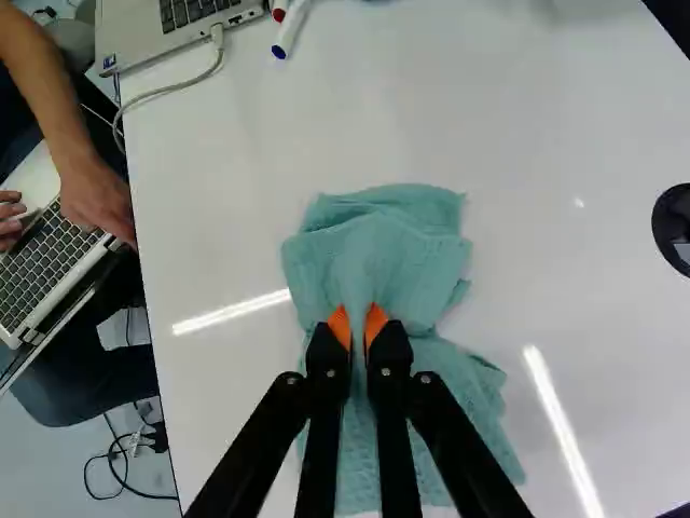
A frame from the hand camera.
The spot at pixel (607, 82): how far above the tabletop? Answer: 0.0 cm
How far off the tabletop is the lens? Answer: 22.6 cm
